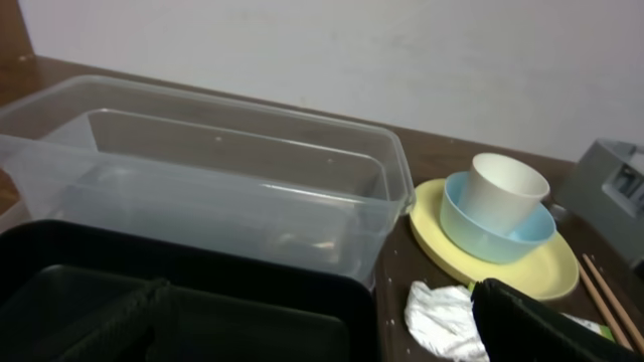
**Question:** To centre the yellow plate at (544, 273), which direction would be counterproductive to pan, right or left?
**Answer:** Left

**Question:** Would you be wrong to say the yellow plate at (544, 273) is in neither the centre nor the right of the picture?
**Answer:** Yes

